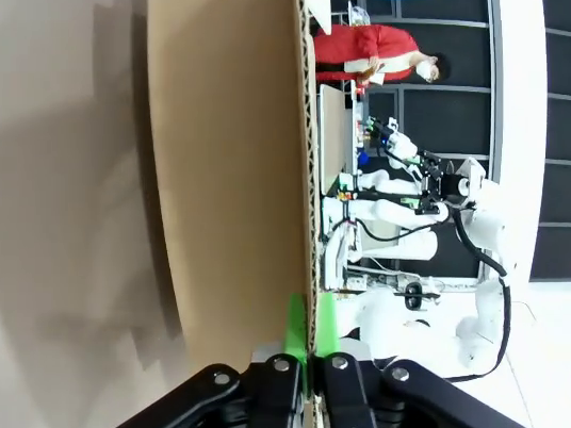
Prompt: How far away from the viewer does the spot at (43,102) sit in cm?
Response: About 18.9 centimetres.

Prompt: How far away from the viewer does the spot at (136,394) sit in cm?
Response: About 28.1 centimetres.

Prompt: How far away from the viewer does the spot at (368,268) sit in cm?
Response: About 523.1 centimetres.

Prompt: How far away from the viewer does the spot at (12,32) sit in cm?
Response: About 15.6 centimetres.

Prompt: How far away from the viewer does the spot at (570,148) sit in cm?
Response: About 402.3 centimetres.

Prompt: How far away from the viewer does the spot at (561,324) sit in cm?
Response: About 395.8 centimetres.

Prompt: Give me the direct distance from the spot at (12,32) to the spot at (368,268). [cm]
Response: About 530.6 centimetres.

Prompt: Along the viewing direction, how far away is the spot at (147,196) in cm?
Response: About 30.6 centimetres.

